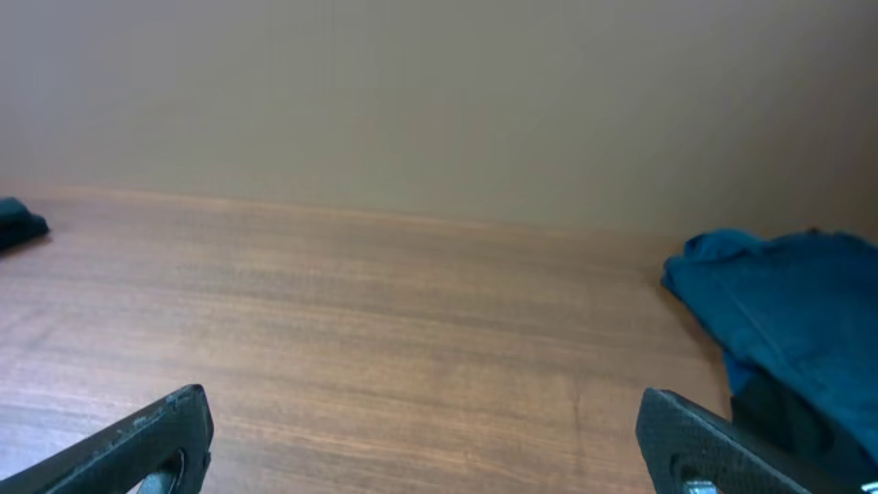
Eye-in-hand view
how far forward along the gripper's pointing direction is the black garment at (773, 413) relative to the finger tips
about 15.6 centimeters
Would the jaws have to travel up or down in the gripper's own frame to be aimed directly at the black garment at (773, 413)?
down
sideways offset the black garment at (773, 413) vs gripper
right 23.0 centimeters
